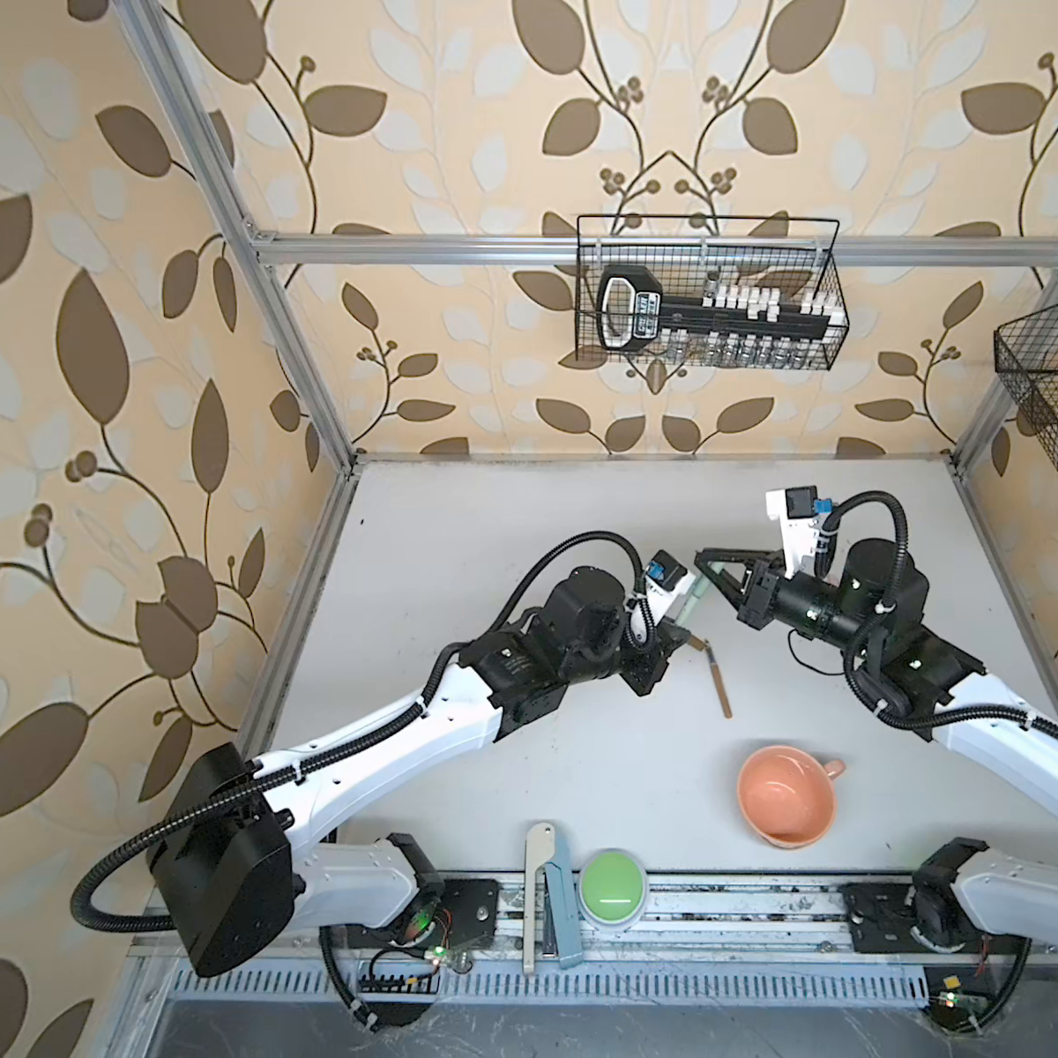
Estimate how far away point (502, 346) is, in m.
1.063
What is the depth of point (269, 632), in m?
1.023
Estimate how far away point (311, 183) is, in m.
0.884
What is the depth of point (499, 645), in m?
0.581
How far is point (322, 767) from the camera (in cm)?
45.2
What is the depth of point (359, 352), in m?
1.088
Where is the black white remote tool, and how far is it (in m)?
(632, 309), 0.844 m
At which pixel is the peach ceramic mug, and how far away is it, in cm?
(790, 793), 83.2 cm
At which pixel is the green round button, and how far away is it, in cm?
(614, 887), 75.3 cm
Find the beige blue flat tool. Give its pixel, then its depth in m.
(548, 868), 0.758 m
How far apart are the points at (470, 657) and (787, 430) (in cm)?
83.5
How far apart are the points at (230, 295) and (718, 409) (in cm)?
78.8
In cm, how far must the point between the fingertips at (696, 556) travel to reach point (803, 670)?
16.4
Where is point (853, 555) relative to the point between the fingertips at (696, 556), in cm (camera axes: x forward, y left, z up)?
-14.1, -12.2, 0.8
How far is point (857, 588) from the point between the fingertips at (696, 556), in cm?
20.0
